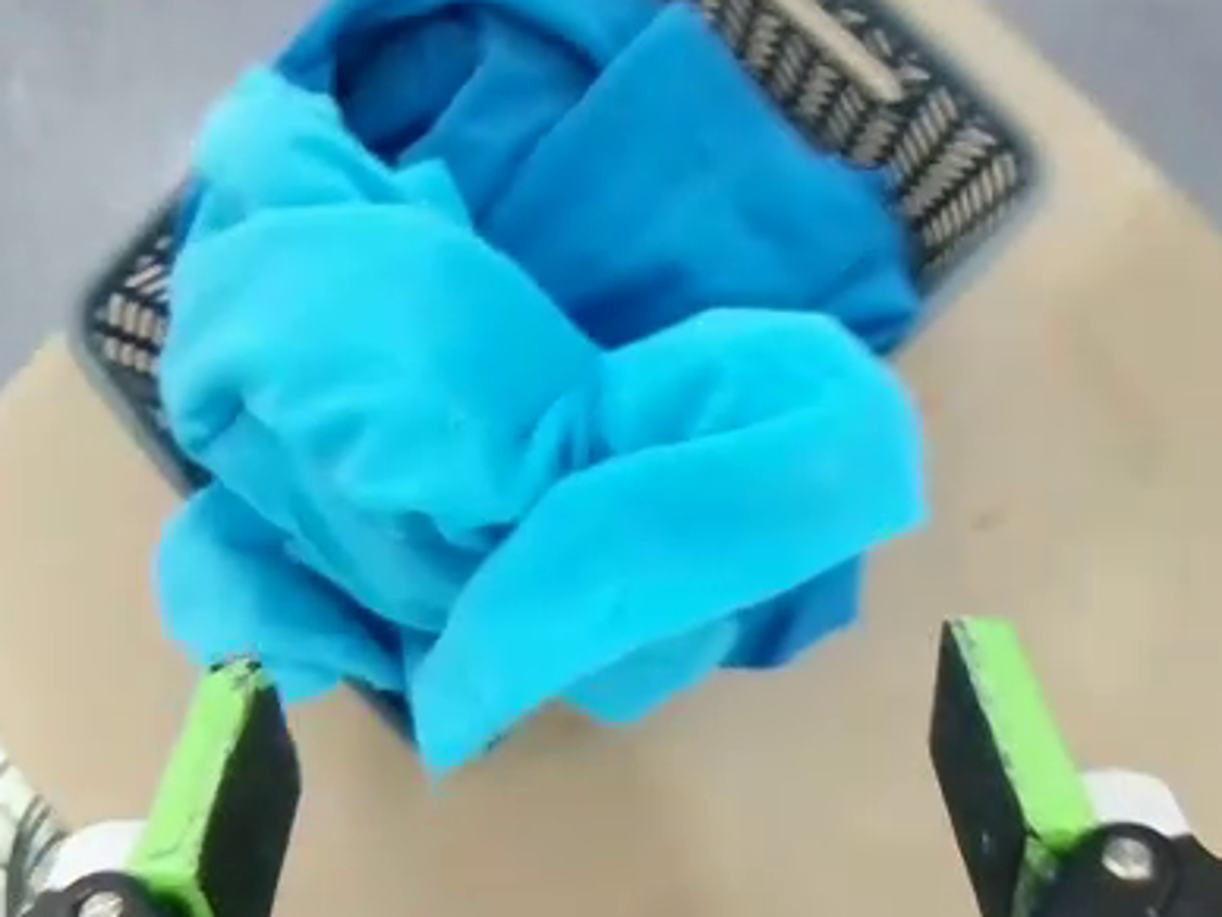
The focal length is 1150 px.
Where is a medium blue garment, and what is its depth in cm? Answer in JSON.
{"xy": [467, 512], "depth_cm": 29.1}
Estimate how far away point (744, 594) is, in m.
0.300
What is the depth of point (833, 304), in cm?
36.3
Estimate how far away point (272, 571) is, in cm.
36.2
